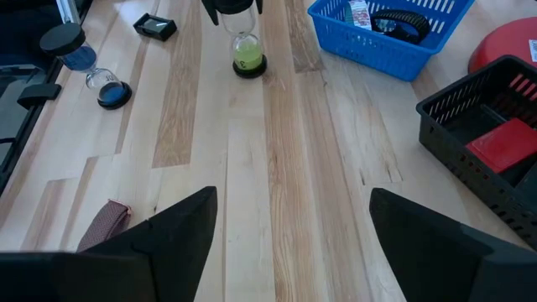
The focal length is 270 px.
Prompt: Measuring horizontal pixel position from the image's left edge, is the hourglass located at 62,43 farther from that edge than the red block located at 502,147?
Response: no

Prompt: Which of the red block located at 502,147 or the hourglass survives longer if the picture is cropped downward from its top?
Response: the red block

Prompt: Which way should the red block located at 502,147 slide to reach the farther side edge of the photo, right or left?
Response: left

Prompt: Is the strip of image to the left of the hourglass narrower than the strip to its right?
Response: yes

Prompt: Would a line sliding down from the top of the photo reach the hourglass before the red block located at 502,147?
Response: yes

